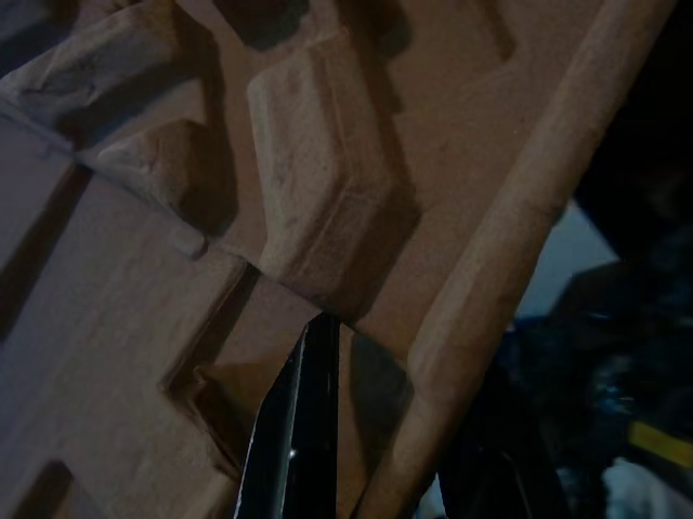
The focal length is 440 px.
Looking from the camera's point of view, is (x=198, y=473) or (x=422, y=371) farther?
(x=198, y=473)

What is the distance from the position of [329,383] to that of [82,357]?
0.11 meters

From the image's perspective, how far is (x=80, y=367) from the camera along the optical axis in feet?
0.48

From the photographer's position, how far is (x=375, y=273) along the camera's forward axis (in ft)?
0.31

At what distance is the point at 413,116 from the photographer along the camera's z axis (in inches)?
3.86

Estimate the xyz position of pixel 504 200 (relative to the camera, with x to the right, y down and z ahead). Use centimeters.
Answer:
(2.8, -1.0, 7.9)

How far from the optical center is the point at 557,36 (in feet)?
0.28

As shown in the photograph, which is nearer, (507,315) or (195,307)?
(507,315)

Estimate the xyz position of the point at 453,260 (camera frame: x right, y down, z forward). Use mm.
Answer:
(22, 1, 92)

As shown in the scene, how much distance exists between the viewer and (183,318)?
128 millimetres

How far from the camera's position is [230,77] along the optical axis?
0.426 ft

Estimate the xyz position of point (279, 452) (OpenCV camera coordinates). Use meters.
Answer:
(-0.010, 0.030, 0.067)

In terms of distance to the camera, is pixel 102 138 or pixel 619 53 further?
pixel 102 138

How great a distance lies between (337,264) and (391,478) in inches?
1.60

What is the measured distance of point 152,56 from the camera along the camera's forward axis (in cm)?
12.9

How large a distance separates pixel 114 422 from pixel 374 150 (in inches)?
4.44

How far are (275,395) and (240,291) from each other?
1.96 inches

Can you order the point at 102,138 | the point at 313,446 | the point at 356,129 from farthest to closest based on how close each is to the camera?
the point at 102,138, the point at 356,129, the point at 313,446

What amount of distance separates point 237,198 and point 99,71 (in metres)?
0.06

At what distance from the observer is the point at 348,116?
0.09 meters

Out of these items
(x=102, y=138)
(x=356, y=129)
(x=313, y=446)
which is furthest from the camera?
(x=102, y=138)

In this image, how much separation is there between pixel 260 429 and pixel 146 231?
0.322ft

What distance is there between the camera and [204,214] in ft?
0.39
